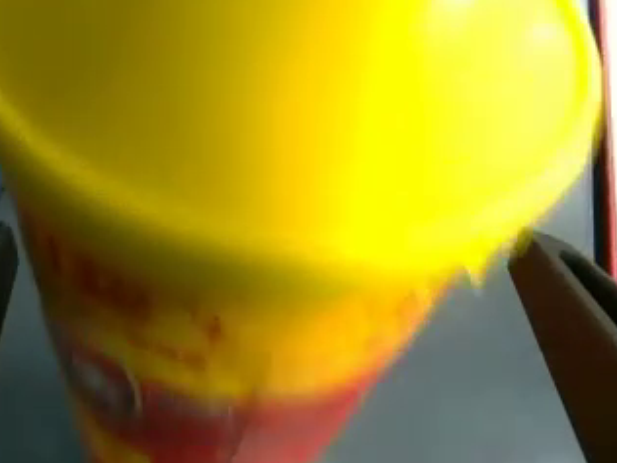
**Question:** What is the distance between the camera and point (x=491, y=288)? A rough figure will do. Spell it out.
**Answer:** thirty-one centimetres

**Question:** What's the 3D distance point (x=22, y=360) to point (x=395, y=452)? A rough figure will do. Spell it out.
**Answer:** sixteen centimetres

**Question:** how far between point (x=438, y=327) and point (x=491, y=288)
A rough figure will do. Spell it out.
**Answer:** three centimetres

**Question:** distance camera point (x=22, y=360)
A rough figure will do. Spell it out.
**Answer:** twenty-five centimetres

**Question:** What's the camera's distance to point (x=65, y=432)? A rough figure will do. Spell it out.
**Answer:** twenty-four centimetres

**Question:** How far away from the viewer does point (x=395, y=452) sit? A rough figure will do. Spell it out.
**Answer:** twenty-six centimetres

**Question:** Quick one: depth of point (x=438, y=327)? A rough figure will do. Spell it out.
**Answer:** twenty-nine centimetres

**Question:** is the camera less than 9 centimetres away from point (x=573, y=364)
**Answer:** nope

